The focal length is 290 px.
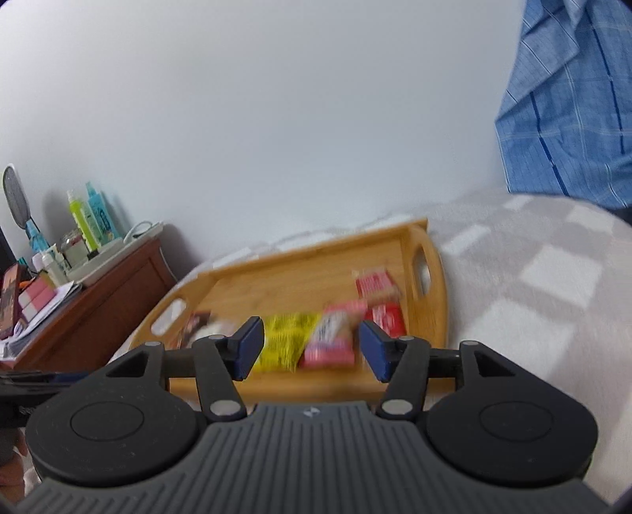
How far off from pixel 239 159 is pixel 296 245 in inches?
9.48

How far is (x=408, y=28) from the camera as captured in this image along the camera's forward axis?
0.43m

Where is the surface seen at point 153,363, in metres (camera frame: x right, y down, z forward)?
(-0.046, 0.032, 0.071)

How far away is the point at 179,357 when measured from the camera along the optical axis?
85 mm

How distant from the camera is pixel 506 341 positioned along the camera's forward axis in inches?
7.33

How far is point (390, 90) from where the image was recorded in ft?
1.64

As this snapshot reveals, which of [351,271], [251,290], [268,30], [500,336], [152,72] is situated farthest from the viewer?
[152,72]

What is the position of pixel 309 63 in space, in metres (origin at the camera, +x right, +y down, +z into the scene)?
(-0.007, -0.375, 0.499)

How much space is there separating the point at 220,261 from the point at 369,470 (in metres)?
0.66

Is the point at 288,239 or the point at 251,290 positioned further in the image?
the point at 288,239

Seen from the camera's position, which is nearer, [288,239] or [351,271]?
[351,271]

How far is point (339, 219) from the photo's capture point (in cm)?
64.1

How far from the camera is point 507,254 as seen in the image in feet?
0.92

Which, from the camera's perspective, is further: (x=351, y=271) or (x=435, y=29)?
(x=435, y=29)

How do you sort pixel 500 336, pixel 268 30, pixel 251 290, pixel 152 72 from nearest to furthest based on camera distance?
pixel 500 336, pixel 251 290, pixel 268 30, pixel 152 72

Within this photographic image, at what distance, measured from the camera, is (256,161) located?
612 mm

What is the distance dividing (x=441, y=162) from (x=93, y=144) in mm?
927

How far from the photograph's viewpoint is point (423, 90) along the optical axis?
1.594 feet

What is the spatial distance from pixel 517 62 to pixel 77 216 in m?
1.09

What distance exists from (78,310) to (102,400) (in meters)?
0.52

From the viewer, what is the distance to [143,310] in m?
0.57

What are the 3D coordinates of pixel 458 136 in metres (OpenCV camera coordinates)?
(0.293, -0.235, 0.513)

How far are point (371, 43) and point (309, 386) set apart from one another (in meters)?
0.58
